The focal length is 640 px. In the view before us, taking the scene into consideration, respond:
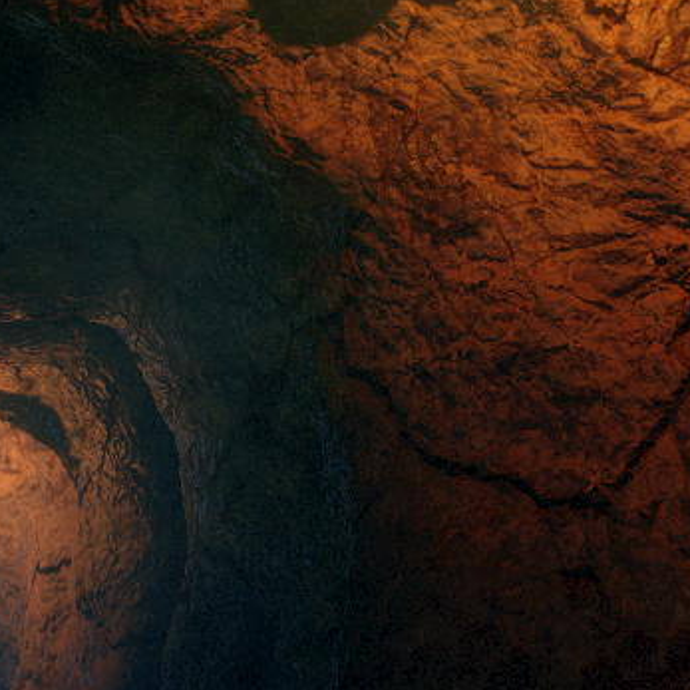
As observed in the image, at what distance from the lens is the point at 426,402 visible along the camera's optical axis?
4848 millimetres

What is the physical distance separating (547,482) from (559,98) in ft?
8.17

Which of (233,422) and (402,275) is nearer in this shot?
(402,275)

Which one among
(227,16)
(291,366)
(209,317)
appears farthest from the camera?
(209,317)

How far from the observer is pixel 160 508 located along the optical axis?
8238 millimetres

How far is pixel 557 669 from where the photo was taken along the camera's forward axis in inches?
138

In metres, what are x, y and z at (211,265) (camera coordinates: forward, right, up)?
(6.78, -1.35, 0.88)

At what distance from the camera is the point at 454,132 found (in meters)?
4.46

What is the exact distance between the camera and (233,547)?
674 centimetres

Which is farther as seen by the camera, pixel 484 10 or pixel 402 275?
pixel 402 275

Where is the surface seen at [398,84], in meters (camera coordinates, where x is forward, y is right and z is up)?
(4.52, 0.40, 1.97)

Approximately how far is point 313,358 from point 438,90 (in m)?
2.59

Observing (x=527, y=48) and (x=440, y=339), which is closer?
(x=527, y=48)

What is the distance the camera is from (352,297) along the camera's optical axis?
212 inches

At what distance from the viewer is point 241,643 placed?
6.32 metres

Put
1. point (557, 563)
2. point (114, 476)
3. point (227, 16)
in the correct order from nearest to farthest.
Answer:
point (557, 563) < point (227, 16) < point (114, 476)

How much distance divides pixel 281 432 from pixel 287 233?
74.6 inches

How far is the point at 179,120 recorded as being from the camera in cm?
557

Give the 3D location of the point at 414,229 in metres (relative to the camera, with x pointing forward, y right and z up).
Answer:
(4.77, 0.54, 0.90)

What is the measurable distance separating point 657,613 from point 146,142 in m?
5.32

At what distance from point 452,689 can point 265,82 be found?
4.07m

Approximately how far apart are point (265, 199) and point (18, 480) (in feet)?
22.8

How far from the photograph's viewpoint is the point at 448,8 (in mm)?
3960
